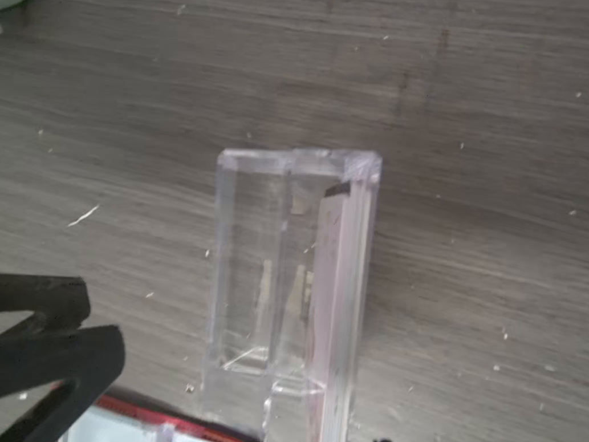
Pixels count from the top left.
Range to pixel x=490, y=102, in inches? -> 6.6 inches or so.
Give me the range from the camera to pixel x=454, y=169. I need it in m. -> Looks like 0.172 meters.
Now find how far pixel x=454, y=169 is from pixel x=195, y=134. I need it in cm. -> Just about 13.4 centimeters.
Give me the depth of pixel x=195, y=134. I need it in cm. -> It's 21.3 centimeters away.
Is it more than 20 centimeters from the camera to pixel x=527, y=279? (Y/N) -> N.
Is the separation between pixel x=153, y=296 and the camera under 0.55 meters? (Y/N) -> Y.
